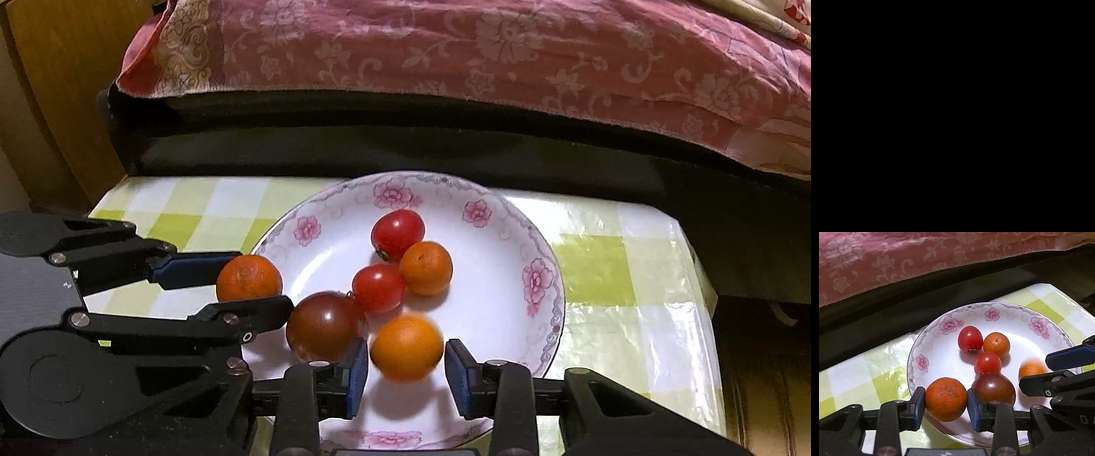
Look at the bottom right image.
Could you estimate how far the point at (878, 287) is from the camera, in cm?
Approx. 23.3 centimetres

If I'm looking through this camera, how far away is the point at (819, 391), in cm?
Approx. 21.0 centimetres

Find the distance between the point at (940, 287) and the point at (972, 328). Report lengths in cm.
Approx. 8.0 centimetres

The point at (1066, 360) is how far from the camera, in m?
Approx. 0.160 metres

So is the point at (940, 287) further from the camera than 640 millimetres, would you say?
Nope

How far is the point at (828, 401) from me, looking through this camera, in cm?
Approx. 20.2 centimetres

